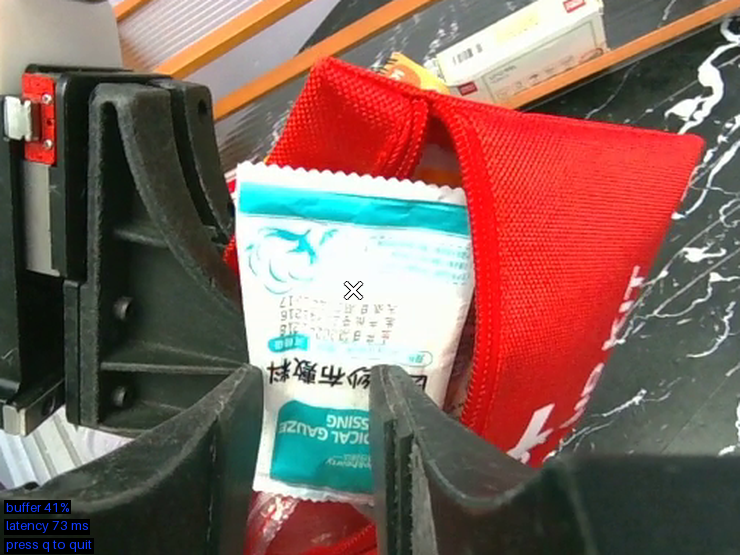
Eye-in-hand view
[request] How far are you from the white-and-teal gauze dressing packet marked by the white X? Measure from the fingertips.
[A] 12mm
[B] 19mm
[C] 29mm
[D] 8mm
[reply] [C] 29mm
